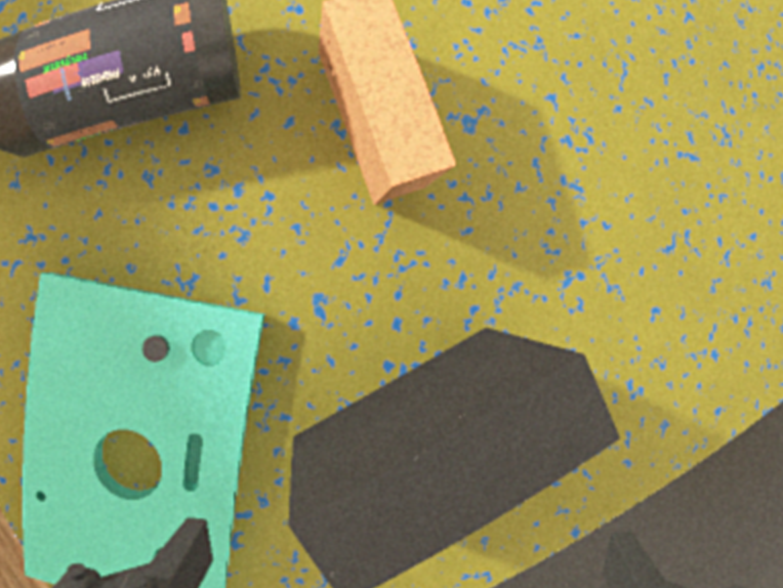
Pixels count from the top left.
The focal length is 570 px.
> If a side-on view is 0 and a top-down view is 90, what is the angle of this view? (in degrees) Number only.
81
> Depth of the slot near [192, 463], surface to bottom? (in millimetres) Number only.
14
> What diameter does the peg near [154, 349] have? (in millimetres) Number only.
13
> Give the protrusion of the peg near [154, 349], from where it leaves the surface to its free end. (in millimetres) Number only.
7
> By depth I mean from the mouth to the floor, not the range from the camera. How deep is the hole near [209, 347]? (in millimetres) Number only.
5
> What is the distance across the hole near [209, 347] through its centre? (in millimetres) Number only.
19
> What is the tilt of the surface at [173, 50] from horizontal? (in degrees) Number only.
26
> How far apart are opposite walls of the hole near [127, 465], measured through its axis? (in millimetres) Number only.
41
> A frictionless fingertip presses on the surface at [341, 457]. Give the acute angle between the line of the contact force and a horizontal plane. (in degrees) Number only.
0
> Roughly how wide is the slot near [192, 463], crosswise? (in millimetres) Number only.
9
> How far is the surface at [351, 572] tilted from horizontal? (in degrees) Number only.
0
